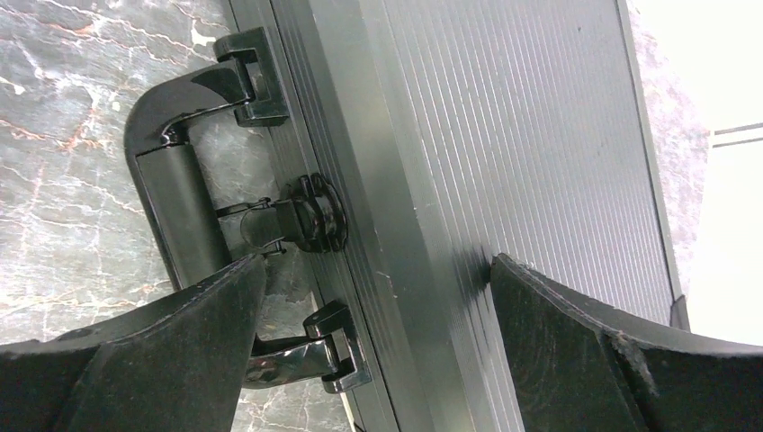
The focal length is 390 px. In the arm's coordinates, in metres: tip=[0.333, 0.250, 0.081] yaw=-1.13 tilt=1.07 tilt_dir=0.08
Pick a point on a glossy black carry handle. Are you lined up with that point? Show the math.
Glossy black carry handle: at (234, 85)
Spot straight below the gripper: (375, 261)
Gap right in the image ≈ -0.047 m
Gap up in the image ≈ 0.070 m
Image right, in the arm's axes = (cos(yaw), sin(yaw)) = (cos(-1.13), sin(-1.13)) = (0.427, -0.904)
Image up, in the arm's axes = (-sin(yaw), cos(yaw)) = (0.904, 0.427)
Move = gap right × image right + gap up × image up = -0.047 × (0.427, -0.904) + 0.070 × (0.904, 0.427) = (0.043, 0.072) m
Goal = tip + move = (0.333, 0.250) + (0.043, 0.072) = (0.376, 0.322) m
Distance to move = √(0.043² + 0.072²) = 0.084 m
Lined up (within 0.02 m)? 0.084 ≥ 0.02, so no
